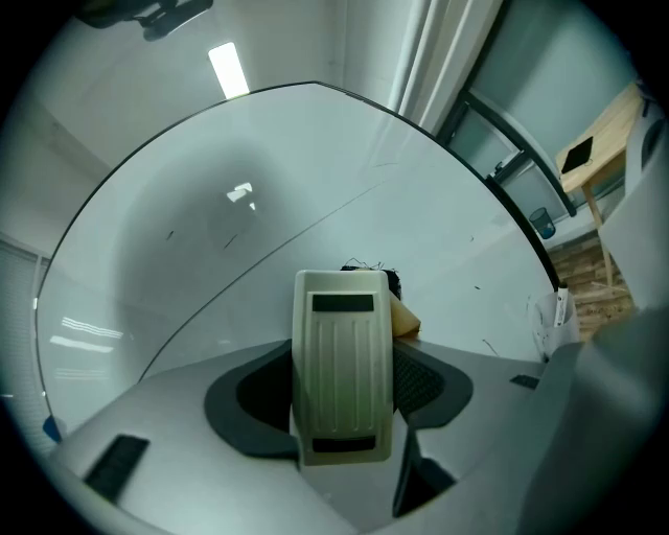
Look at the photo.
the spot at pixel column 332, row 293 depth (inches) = 4
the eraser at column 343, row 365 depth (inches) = 3
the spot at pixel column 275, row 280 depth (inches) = 5
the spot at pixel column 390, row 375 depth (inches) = 3
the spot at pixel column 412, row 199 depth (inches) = 7
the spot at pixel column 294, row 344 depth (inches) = 3
